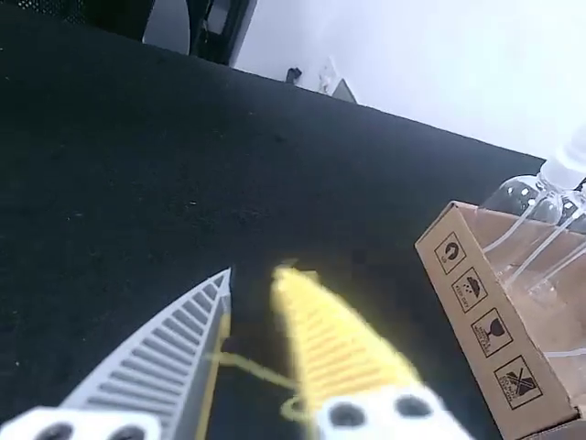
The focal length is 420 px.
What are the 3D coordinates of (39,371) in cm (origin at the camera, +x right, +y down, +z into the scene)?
(-10.1, 6.5, 17.4)

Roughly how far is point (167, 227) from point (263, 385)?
0.11 meters

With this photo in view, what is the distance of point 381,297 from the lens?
281 millimetres

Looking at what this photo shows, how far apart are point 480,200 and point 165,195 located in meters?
0.33

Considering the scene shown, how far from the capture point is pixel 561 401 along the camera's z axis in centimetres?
21.1

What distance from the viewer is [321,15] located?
1627 mm

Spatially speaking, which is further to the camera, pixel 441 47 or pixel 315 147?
pixel 441 47

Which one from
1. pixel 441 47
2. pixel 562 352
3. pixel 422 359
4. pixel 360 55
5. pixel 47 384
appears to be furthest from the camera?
pixel 360 55

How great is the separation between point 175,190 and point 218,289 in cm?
17.0

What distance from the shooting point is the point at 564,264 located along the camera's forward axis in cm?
34.7

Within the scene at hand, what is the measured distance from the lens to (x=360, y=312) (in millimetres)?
265

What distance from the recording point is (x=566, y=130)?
0.73m

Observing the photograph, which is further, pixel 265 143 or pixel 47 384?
pixel 265 143

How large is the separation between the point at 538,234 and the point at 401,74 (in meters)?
0.98

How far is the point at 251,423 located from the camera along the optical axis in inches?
7.58

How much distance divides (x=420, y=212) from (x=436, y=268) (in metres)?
0.08

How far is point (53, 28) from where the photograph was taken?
34.4cm

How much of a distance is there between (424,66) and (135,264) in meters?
1.05

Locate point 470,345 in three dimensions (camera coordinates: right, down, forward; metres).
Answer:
(0.122, 0.084, 0.270)

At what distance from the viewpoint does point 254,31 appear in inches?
67.79

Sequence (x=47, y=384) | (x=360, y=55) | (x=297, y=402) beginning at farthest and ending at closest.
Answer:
1. (x=360, y=55)
2. (x=297, y=402)
3. (x=47, y=384)

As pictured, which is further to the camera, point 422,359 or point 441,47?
point 441,47

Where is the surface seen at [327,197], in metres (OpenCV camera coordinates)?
(0.037, -0.014, 0.336)
